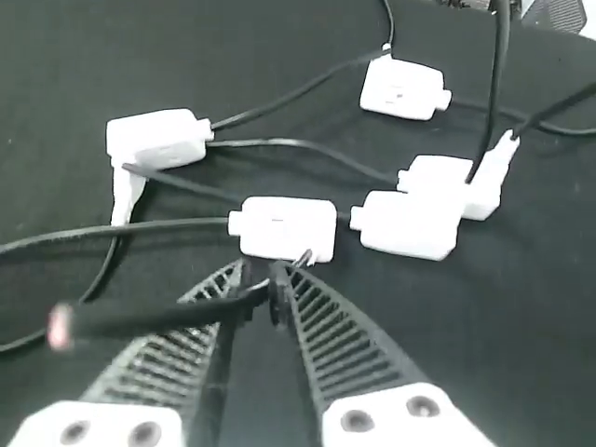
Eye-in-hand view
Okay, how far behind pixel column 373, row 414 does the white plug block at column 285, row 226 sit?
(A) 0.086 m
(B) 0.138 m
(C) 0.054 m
B

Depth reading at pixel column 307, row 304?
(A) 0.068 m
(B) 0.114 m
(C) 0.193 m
B

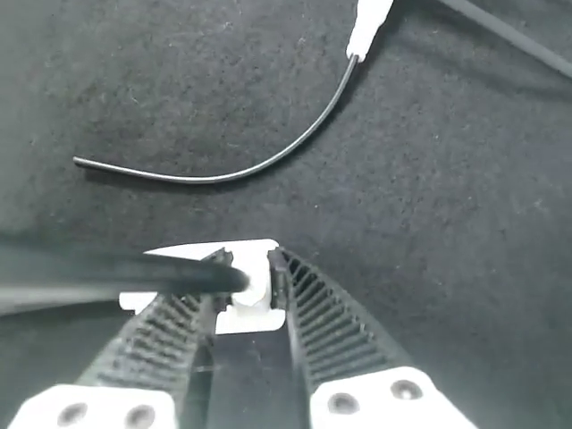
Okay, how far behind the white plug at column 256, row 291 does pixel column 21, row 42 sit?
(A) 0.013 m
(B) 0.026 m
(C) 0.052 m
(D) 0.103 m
C

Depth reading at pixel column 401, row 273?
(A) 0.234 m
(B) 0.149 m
B

